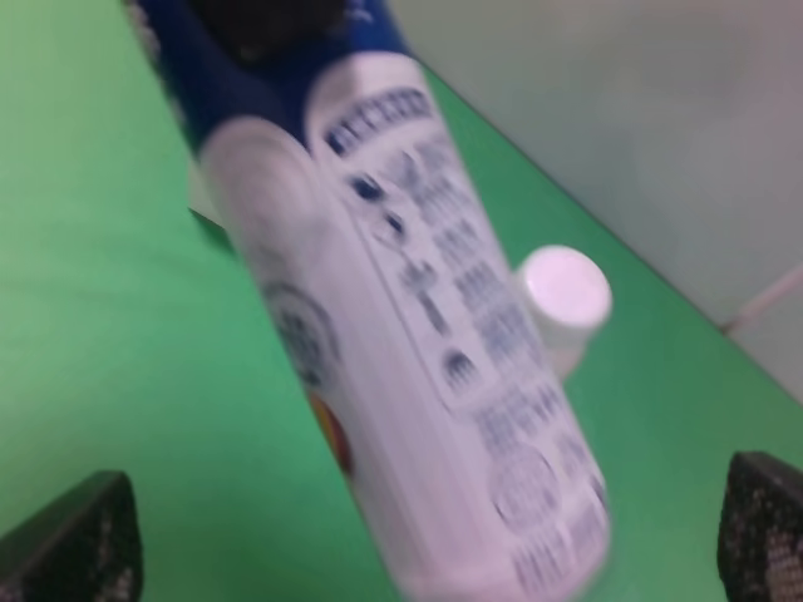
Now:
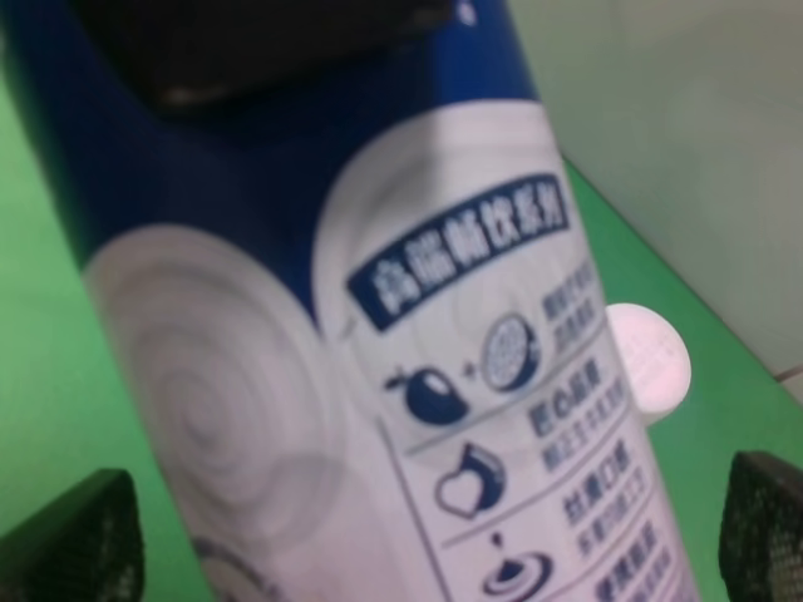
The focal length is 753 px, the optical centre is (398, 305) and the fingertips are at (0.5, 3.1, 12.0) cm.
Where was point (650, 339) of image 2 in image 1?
[576, 273]
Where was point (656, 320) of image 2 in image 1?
[581, 258]
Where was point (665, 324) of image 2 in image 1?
[590, 262]
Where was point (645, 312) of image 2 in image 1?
[571, 252]
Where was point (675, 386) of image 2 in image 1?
[594, 309]
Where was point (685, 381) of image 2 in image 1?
[605, 306]
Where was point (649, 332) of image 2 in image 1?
[575, 268]
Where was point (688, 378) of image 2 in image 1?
[608, 304]
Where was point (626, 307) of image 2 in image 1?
[557, 251]
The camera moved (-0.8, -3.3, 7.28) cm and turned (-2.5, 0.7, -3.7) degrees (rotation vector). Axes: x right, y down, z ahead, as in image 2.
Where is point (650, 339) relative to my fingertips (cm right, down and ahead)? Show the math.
Match in image 1: (576, 273)
Lens distortion: small
Without the rotation = (576, 273) rotated by (2.5, -0.7, 3.7) degrees = (569, 251)
Parallax in y = 251 - 339 = -88 px
Pixels from centre = 251 - 305 = -54 px
Depth = (focal length * move down - pixels from centre * move ahead) / parallax = (753 * (-3.3) - (-54) * 7.28) / (-88) = (-2484.9 - (-393.12)) / (-88) = -2091.78 / (-88) = 23.8 cm
Right of the camera = (x - centre x) * depth / focal length = (650 - 398) * 23.8 / 753 = 8.0 cm
Down from the camera = (y - centre y) * depth / focal length = (339 - 305) * 23.8 / 753 = 1.1 cm
From the fingertips = (right, down, depth) - fingertips = (8.0, 1.1, 23.8) - (0.5, 3.1, 12.0) = (7.5, -2.0, 11.8) cm
Would closing now pinch that exact spot? no
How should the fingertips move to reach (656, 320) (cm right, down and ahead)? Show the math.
Match in image 1: (581, 258)
Lens distortion: small
Without the rotation = (581, 258) rotated by (2.5, -0.7, 3.7) degrees = (576, 237)
Parallax in y = 237 - 320 = -83 px
Pixels from centre = 237 - 305 = -68 px
Depth = (focal length * move down - pixels from centre * move ahead) / parallax = (753 * (-3.3) - (-68) * 7.28) / (-83) = (-2484.9 - (-495.04)) / (-83) = -1989.86 / (-83) = 24.0 cm
Right of the camera = (x - centre x) * depth / focal length = (656 - 398) * 24.0 / 753 = 8.2 cm
Down from the camera = (y - centre y) * depth / focal length = (320 - 305) * 24.0 / 753 = 0.5 cm
From the fingertips = (right, down, depth) - fingertips = (8.2, 0.5, 24.0) - (0.5, 3.1, 12.0) = (7.7, -2.6, 12.0) cm
Would closing now pinch that exact spot? no
